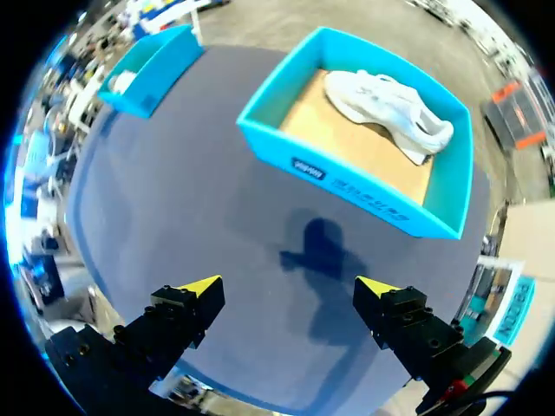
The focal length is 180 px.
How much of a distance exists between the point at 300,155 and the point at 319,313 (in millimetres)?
297

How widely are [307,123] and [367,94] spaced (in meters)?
0.139

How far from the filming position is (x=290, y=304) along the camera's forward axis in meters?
0.329

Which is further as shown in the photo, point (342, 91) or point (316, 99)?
point (316, 99)

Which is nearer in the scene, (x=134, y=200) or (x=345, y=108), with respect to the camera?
(x=345, y=108)

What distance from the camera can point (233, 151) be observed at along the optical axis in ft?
1.156

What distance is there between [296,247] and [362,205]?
0.475ft

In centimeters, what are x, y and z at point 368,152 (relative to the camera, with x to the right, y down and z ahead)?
(16.1, -12.4, 33.6)

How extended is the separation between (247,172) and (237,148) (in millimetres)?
61

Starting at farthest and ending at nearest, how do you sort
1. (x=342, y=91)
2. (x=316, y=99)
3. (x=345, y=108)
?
(x=316, y=99) → (x=345, y=108) → (x=342, y=91)

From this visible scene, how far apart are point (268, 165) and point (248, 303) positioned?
28.0cm

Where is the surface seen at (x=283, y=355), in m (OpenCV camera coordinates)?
(-0.014, 0.323, 0.321)

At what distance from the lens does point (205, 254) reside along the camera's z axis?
0.342 metres

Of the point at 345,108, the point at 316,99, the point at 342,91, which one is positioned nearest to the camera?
the point at 342,91

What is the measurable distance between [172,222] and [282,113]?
1.088 ft

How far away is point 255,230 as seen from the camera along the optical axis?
0.341m

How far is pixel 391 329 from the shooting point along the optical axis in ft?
0.199

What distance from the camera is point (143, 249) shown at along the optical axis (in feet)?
1.148

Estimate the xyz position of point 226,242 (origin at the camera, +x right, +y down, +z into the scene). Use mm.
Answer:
(-123, 57, 342)

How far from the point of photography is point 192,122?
36.3 cm

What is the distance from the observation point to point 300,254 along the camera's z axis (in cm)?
33.5

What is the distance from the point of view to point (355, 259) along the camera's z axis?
0.330 meters

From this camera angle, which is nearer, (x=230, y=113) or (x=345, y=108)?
(x=345, y=108)
